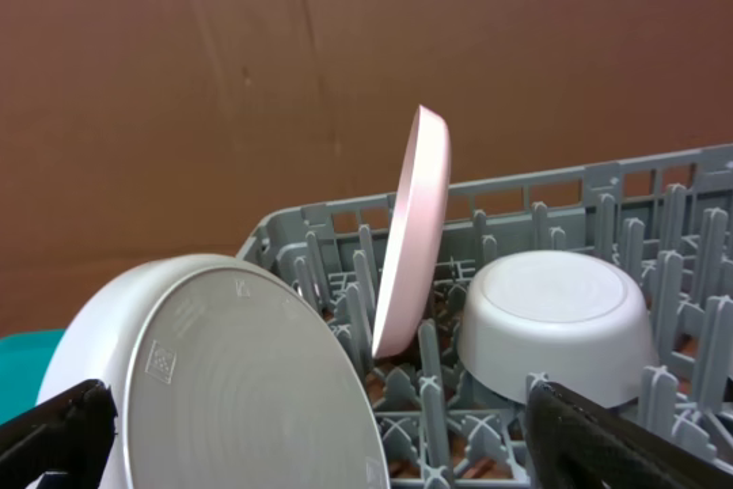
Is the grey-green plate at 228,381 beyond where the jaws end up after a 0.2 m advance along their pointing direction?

No

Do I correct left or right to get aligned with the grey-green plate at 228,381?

Left.

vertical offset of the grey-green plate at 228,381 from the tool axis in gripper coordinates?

Down: 0.057 m.

